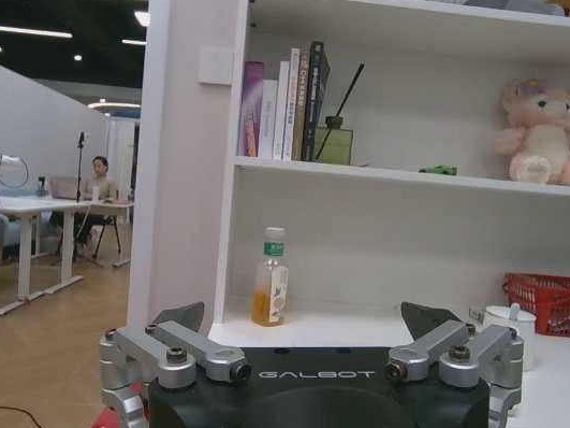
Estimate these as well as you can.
- What's the distance to pixel (261, 124) from the camera position (cm)?
- 90.3 centimeters
- What's the distance to the pink plush at (550, 145) from the camera position (cm)?
- 99.1 centimeters
- What's the distance to the drink bottle at (273, 291) from the camera position (cm)?
- 87.3 centimeters
- What's the distance to pixel (191, 190) from the camera position (cm)?
- 109.2 centimeters
- What's the distance to pixel (523, 323) from the camera position (cm)?
- 75.7 centimeters
- What's the distance to pixel (102, 28) from the camera position (cm)?
- 562.2 centimeters
